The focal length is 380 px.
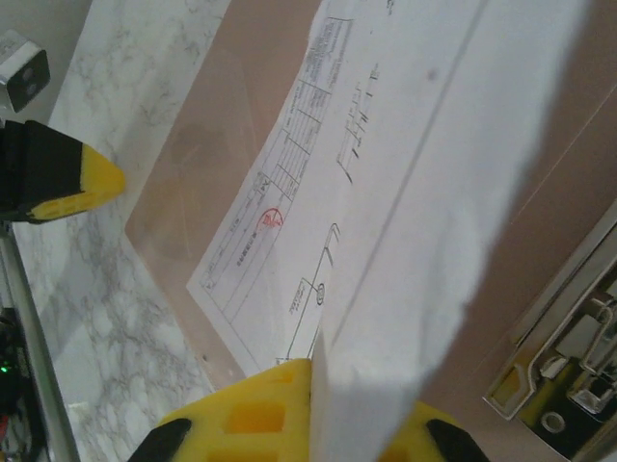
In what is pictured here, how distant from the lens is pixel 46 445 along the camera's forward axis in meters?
0.343

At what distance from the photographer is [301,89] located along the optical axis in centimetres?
20.4

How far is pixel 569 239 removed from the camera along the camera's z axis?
4.69 inches

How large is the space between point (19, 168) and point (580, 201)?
0.299 metres

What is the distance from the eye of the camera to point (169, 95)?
0.296 m

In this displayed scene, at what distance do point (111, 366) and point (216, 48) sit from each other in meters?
0.249

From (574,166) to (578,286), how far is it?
3.9 centimetres

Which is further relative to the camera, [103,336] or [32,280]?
[32,280]

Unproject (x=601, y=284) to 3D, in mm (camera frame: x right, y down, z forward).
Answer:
(85, 15, 110)

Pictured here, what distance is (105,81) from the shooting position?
1.268 ft

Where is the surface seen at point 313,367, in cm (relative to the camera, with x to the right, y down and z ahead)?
(0.1, 3.0, 8.4)

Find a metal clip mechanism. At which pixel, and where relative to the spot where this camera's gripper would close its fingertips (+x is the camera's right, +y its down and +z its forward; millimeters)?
(568, 361), offset (75, 1, 17)

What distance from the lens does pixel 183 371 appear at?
232 mm

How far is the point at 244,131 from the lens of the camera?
0.229 m

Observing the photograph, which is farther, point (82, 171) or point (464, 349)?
point (82, 171)

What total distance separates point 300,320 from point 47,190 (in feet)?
0.625

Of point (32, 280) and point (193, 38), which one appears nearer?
point (193, 38)

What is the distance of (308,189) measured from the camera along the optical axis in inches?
7.47
